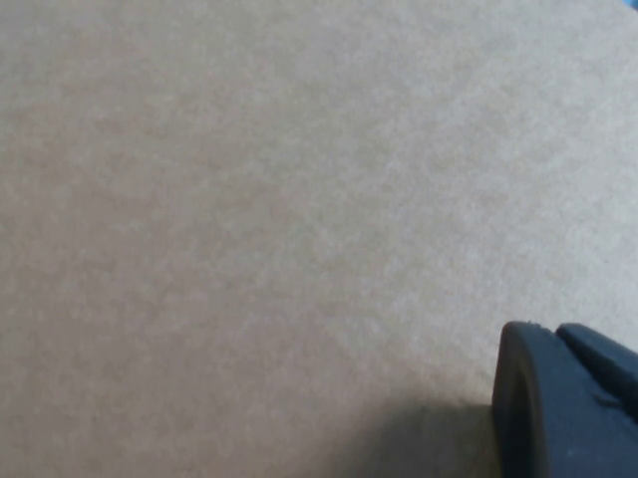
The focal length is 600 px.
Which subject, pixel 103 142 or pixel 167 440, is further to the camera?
pixel 103 142

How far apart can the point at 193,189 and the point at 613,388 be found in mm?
113

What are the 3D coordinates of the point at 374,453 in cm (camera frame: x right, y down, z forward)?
(1.4, 4.6, 13.3)

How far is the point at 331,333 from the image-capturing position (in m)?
0.148

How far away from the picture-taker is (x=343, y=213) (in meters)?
0.169

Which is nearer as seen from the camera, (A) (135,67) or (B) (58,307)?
(B) (58,307)

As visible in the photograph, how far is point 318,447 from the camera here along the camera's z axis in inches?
5.19

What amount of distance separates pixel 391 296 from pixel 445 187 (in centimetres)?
4.5

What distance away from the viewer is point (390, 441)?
13.5 centimetres

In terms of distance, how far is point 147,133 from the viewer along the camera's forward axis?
17.2 centimetres

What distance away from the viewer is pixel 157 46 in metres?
0.194

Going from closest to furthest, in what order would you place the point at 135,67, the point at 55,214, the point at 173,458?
1. the point at 173,458
2. the point at 55,214
3. the point at 135,67

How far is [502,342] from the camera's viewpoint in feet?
0.375

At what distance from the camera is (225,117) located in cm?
18.1

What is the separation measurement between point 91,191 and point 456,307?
100 millimetres

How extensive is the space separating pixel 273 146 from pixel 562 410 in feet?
0.385

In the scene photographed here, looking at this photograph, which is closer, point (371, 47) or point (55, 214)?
point (55, 214)

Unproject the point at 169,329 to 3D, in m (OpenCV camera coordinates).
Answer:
(-0.033, 0.019, 0.141)

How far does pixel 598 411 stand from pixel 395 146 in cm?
11.9

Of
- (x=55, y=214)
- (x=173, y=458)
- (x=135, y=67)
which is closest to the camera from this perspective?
(x=173, y=458)

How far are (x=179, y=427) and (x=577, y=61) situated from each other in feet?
0.656

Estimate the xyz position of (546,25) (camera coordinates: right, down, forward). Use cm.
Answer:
(9.4, -8.9, 24.4)

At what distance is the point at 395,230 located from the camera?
17.0cm
